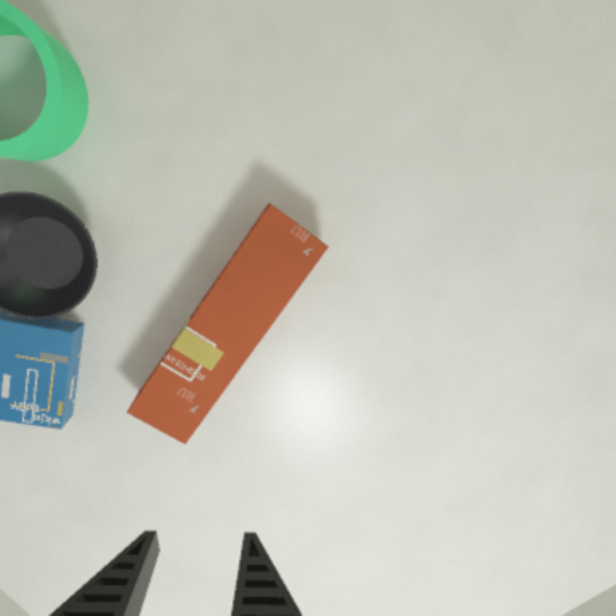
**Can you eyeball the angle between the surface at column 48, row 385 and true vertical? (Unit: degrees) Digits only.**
90

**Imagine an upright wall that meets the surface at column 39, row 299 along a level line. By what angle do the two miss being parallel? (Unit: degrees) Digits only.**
42

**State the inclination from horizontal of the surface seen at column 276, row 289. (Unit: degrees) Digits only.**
0

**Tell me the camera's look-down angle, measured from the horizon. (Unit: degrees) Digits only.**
74

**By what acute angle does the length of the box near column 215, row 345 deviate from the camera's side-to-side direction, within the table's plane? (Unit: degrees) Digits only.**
54

